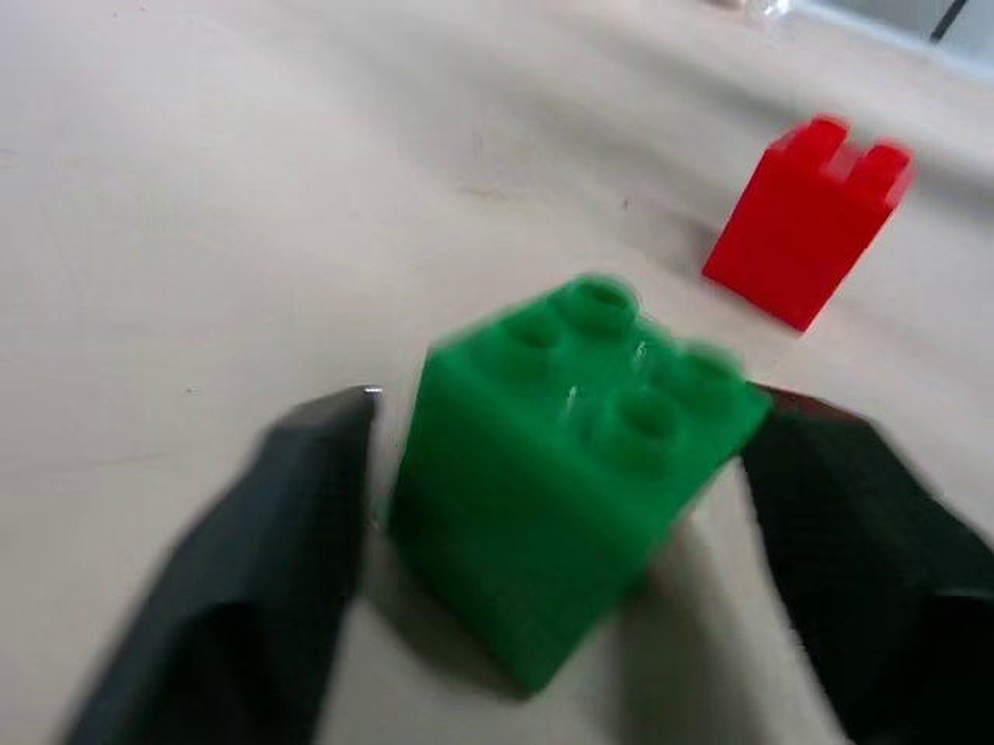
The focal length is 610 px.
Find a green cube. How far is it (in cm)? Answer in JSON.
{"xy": [567, 427], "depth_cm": 7.0}
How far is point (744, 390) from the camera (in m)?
0.08
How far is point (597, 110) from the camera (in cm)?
24.0
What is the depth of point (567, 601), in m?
0.07
